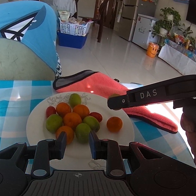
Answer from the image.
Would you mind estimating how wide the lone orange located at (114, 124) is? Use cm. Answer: roughly 3.2 centimeters
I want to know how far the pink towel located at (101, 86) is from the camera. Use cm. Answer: roughly 34.5 centimeters
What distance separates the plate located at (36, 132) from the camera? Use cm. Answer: roughly 22.2 centimeters
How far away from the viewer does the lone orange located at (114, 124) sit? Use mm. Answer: roughly 237 millimeters
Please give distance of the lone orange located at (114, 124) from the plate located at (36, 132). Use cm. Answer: roughly 14.3 centimeters
